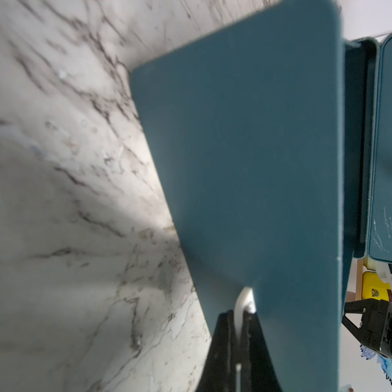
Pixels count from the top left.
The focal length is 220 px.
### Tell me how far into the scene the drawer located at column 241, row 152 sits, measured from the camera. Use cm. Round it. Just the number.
7

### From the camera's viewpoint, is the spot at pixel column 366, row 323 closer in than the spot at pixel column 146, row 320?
No

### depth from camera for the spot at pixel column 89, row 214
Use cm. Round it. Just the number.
8

